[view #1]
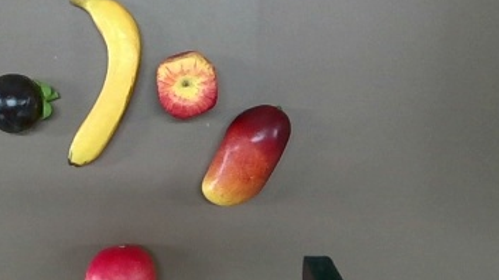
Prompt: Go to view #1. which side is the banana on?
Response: Left

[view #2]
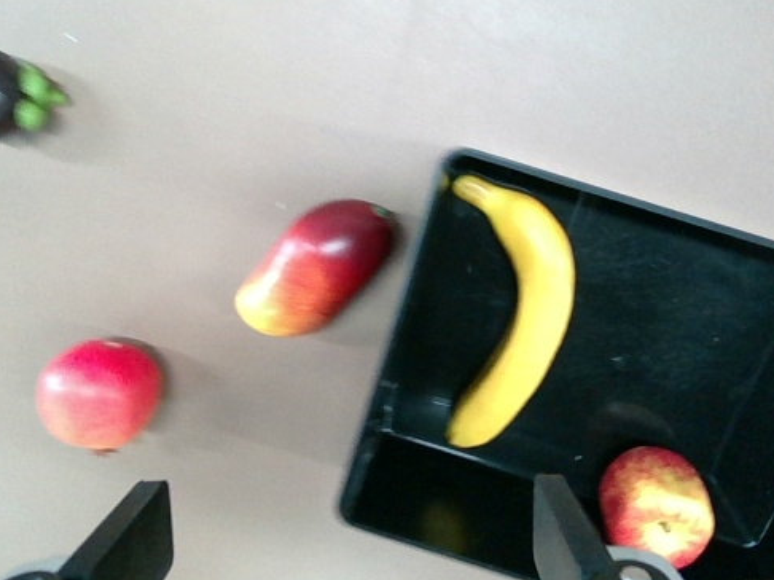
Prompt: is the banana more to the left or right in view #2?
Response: Right

